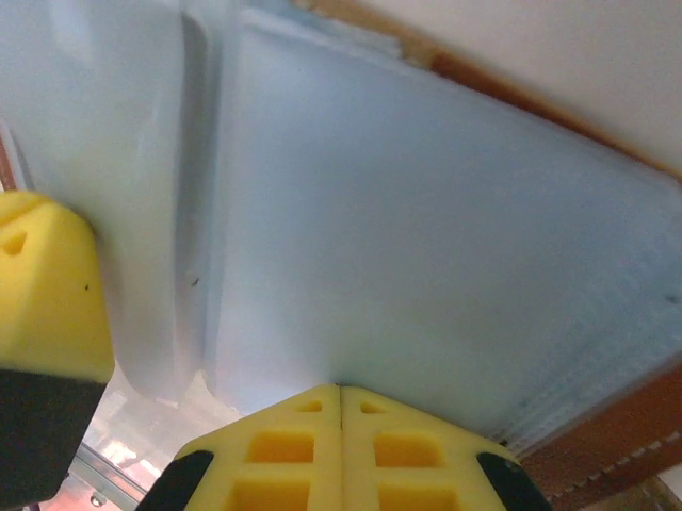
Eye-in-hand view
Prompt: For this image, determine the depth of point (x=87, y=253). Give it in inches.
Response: 3.9 in or so.

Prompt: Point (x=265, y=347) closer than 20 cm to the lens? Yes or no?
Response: yes

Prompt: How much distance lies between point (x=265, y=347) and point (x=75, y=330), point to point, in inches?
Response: It comes to 1.6 in.

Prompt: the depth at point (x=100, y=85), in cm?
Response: About 7.6 cm.

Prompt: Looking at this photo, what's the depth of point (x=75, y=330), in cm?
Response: Approximately 9.1 cm.

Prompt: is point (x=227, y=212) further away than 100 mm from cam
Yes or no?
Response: no

